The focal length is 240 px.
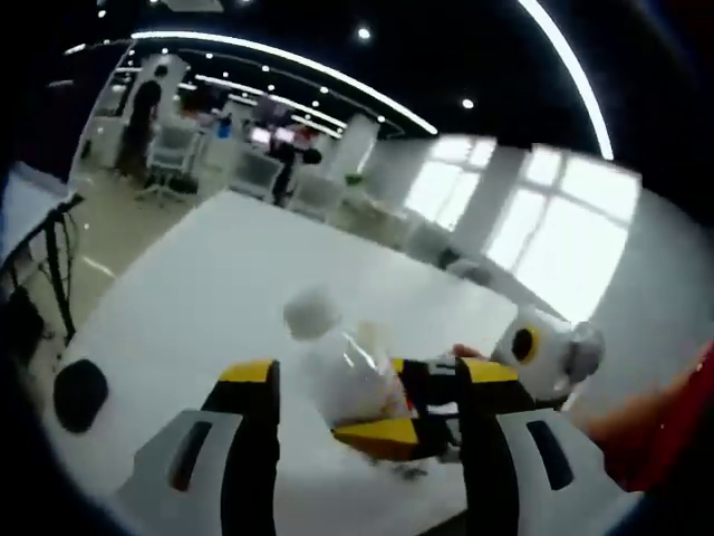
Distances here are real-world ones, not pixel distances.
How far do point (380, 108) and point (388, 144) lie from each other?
1.428 meters

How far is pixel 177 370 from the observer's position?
203 millimetres

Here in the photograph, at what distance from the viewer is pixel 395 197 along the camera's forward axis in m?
4.988

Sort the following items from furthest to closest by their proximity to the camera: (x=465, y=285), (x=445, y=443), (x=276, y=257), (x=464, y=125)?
(x=464, y=125)
(x=465, y=285)
(x=276, y=257)
(x=445, y=443)

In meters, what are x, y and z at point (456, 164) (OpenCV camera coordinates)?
(1.572, -1.706, 3.655)

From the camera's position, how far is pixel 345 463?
20.8 centimetres

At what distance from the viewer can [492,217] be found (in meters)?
2.842

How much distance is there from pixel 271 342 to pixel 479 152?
4035 millimetres

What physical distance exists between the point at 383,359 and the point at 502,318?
1.337 meters

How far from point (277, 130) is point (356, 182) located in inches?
56.92

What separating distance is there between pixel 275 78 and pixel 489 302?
6.035m

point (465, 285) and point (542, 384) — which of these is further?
point (465, 285)

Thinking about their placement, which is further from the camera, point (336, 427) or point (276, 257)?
point (276, 257)

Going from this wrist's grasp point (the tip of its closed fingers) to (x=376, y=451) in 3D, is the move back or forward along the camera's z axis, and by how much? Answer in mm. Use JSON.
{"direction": "back", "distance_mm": 20}

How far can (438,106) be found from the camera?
143.25 inches

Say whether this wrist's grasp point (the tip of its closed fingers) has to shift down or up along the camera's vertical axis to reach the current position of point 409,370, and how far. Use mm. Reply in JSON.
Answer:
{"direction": "down", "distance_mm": 35}

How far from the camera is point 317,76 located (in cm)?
374.9

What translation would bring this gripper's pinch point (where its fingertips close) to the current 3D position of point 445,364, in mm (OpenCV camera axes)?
(72, 38, 61)

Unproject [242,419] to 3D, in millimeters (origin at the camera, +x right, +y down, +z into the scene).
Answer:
(-42, 53, 60)

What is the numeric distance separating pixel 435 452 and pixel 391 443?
0.029 meters

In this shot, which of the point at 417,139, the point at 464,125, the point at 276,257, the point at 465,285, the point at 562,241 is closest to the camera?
the point at 276,257

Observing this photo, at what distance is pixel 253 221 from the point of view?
76.5 centimetres

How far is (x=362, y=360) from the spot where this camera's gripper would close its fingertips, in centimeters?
0.5

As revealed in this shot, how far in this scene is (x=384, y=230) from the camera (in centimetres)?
348.5

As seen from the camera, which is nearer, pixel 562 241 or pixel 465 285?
pixel 465 285

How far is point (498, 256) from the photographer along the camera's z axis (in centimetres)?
264.5

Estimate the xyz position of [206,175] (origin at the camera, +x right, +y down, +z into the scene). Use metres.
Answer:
(-2.877, -1.577, 3.373)
